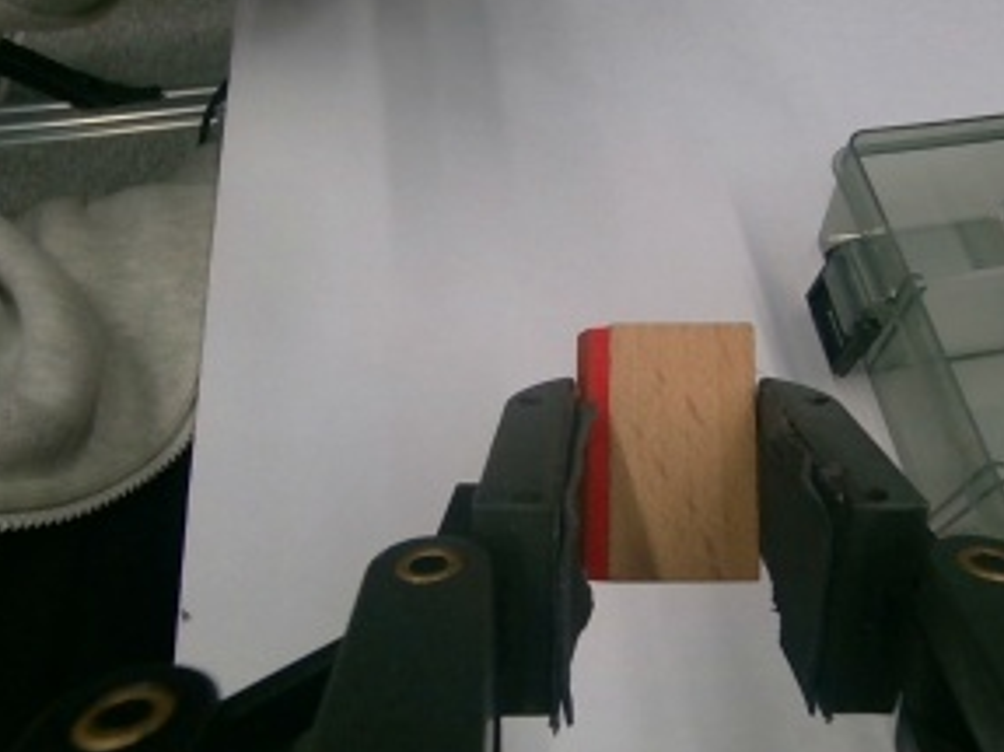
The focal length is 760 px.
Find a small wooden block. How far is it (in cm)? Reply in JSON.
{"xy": [662, 372], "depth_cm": 8.8}
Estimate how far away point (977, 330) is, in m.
0.202
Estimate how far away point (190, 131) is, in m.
1.228
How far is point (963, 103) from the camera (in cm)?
26.4
